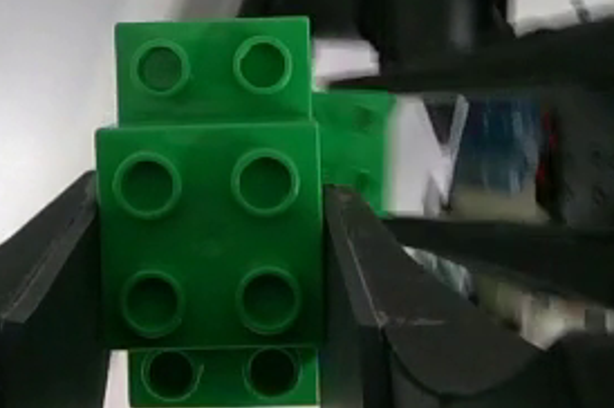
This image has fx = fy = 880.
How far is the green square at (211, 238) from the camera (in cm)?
12.8
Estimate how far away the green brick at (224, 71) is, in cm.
14.2
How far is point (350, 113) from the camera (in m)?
0.209
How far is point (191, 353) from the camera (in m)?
0.135
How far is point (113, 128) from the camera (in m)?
0.128
